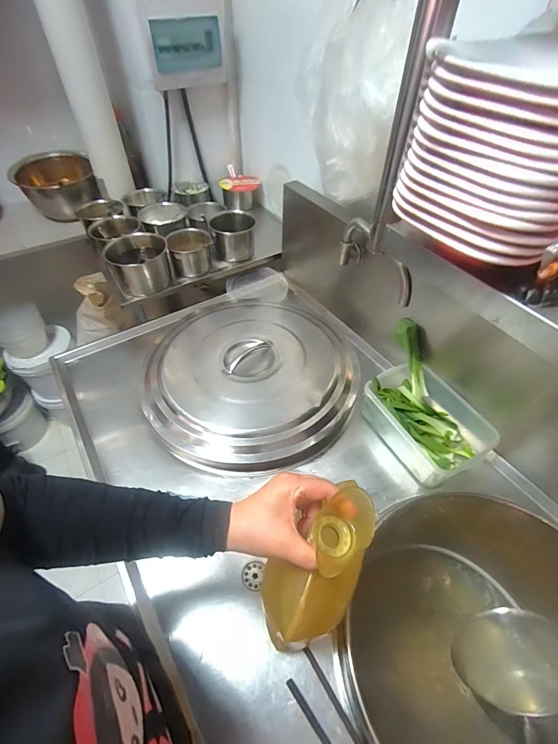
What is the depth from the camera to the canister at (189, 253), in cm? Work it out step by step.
Edge pixels: (190, 227), (190, 279)
Real size across the line of sight ≈ 14.4 cm
Apparent size = 279 - 227 = 52 px
Focal length ≈ 360 px
Distance = focal length · real size / apparent size = 360 · 14.4 / 52 = 99.7 cm
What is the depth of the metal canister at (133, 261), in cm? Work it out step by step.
Edge pixels: (104, 261), (170, 261)
Real size across the line of sight ≈ 17.4 cm
Apparent size = 170 - 104 = 66 px
Distance = focal length · real size / apparent size = 360 · 17.4 / 66 = 94.9 cm
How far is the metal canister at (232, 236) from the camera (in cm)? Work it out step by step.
Edge pixels: (233, 210), (233, 263)
Real size across the line of sight ≈ 15.6 cm
Apparent size = 263 - 210 = 53 px
Distance = focal length · real size / apparent size = 360 · 15.6 / 53 = 106.0 cm
